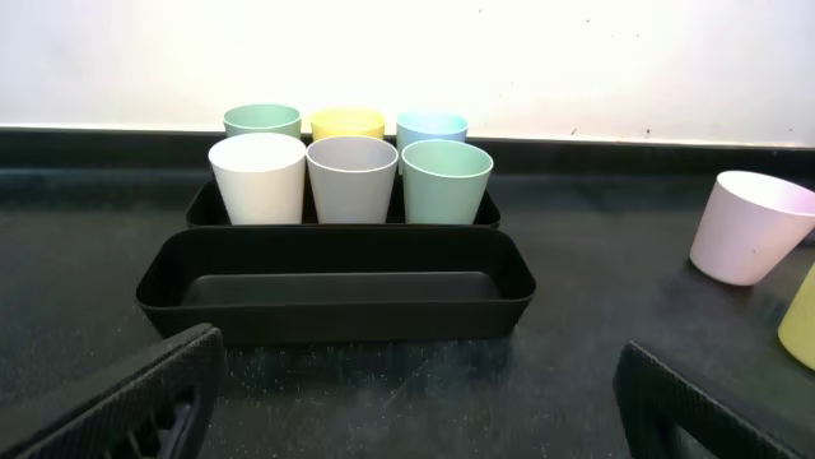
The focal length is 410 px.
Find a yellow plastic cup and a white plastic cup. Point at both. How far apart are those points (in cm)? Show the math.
Yellow plastic cup: pixel (347, 124), depth ≈ 41.5 cm
White plastic cup: pixel (259, 179), depth ≈ 31.3 cm
Difference across the image ≈ 8.7 cm
Depth difference = 41.5 - 31.3 = 10.2 cm
Distance = √(difference across the image² + depth difference²) = √(8.7² + 10.2²) = 13.4 cm
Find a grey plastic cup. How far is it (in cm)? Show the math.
Location: (353, 179)
Edge pixels: (311, 180), (394, 180)
Span in pixels = 394 - 311 = 83 px
Actual span ≈ 6.7 cm
Depth = focal length × actual span / span in pixels = 410 × 6.7 / 83 = 33.1 cm
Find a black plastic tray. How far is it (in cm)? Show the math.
Location: (334, 318)
Edge pixels: (137, 287), (532, 280)
Span in pixels = √((532 - 137)² + (287 - 280)²) = 395 px
Actual span ≈ 25.7 cm
Depth = focal length × actual span / span in pixels = 410 × 25.7 / 395 = 26.7 cm
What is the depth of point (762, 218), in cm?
32.1
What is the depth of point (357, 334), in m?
0.27
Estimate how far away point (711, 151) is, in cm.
54.0
